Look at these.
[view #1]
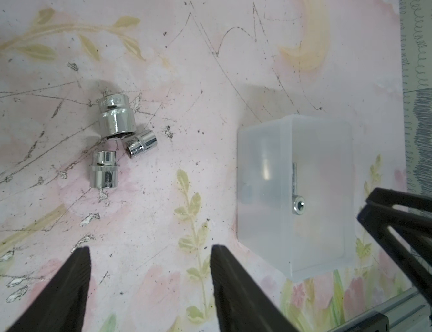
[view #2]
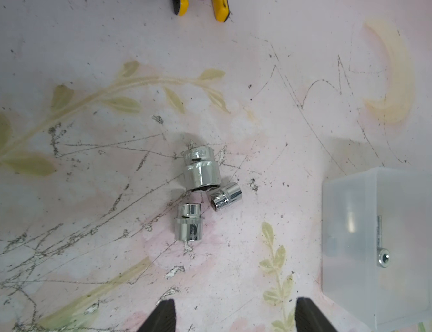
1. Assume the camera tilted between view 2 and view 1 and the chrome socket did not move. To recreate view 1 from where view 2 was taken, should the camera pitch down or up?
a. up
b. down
b. down
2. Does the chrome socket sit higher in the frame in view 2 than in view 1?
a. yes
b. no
b. no
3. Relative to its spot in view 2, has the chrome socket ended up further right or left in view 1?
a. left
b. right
a. left
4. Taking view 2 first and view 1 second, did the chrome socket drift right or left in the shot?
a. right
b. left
b. left
